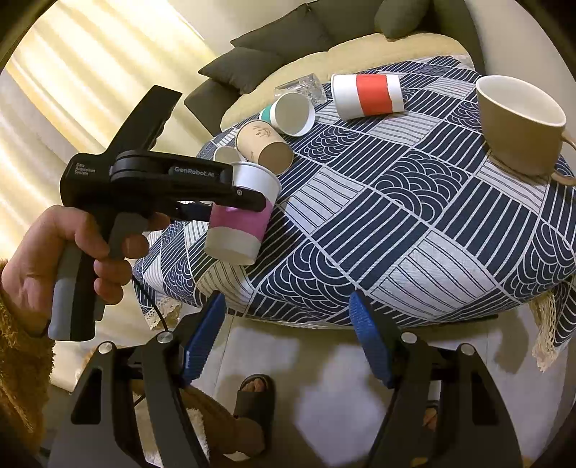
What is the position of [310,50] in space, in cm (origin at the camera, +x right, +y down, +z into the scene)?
(13.3, -103.7, 88.0)

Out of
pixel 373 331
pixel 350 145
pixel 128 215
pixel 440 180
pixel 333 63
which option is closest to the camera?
pixel 373 331

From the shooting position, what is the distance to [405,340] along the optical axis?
71 millimetres

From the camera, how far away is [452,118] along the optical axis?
18.0 centimetres

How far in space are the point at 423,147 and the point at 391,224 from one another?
0.351ft

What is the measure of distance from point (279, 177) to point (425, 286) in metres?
0.227

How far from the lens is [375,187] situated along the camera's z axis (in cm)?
19.0

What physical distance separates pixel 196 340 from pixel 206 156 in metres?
0.601

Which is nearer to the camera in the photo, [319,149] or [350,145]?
[350,145]

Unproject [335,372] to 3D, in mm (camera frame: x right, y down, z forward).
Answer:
(126, 338, 478)

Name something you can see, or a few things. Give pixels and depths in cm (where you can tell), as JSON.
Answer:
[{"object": "red-banded cup", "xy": [367, 94], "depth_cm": 22.0}, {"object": "tablecloth", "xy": [414, 224], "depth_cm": 15.2}, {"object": "brown mug", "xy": [518, 125]}, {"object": "pink-banded cup", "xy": [239, 219], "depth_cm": 19.7}, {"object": "sofa", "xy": [273, 47]}]

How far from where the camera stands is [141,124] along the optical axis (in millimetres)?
115

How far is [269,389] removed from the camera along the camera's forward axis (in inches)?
20.26

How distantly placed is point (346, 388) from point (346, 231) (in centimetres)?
46.4

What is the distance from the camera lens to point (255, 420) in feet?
1.396

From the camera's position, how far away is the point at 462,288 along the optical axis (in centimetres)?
11.6

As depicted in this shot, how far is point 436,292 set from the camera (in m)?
0.129

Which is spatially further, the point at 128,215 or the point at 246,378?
the point at 246,378
